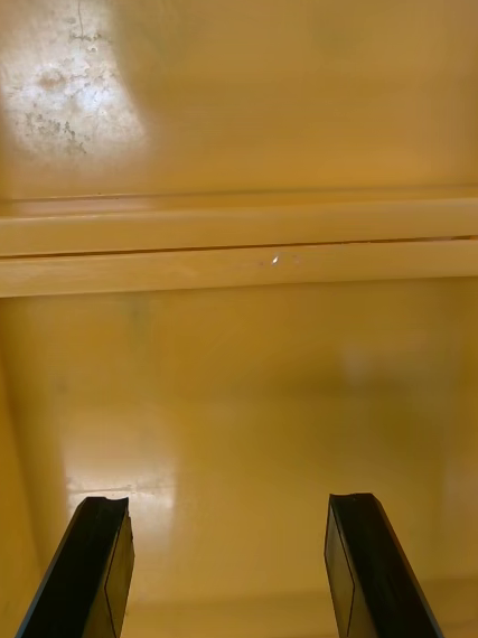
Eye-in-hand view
Please tell me the depth of the point at 264,6 as seen from the camera.
1) 2.0 inches
2) 7.9 inches
3) 4.0 inches
4) 1.0 inches
-> 2) 7.9 inches
Please tell me the depth of the point at 367,404 as seen from the camera.
1) 24.2 inches
2) 6.9 inches
3) 10.5 inches
4) 15.9 inches
-> 3) 10.5 inches
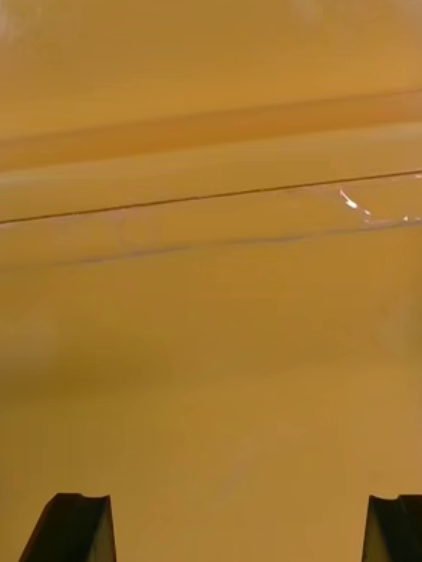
Please tell me the depth of the point at 144,496 as seen from the camera.
1) 11.4 inches
2) 7.7 inches
-> 1) 11.4 inches
Please tell me the depth of the point at 137,102 as seen from the camera.
1) 12.5 inches
2) 8.8 inches
-> 2) 8.8 inches
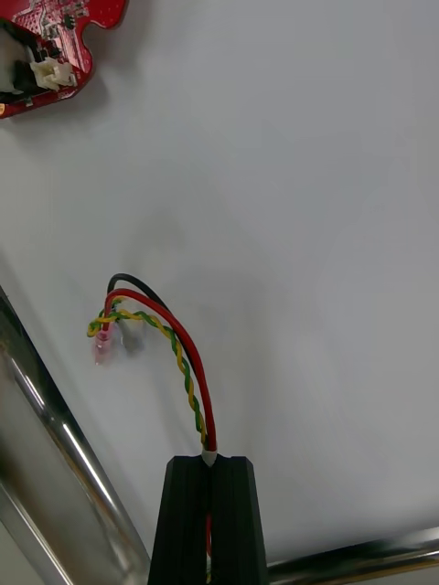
Please tell me the depth of the point at 380,124 as seen from the camera.
1) 2.3 inches
2) 4.3 inches
3) 7.9 inches
4) 14.8 inches
-> 2) 4.3 inches
Please tell me the depth of the point at 156,44 as seen from the camera.
1) 8.3 inches
2) 4.2 inches
-> 2) 4.2 inches
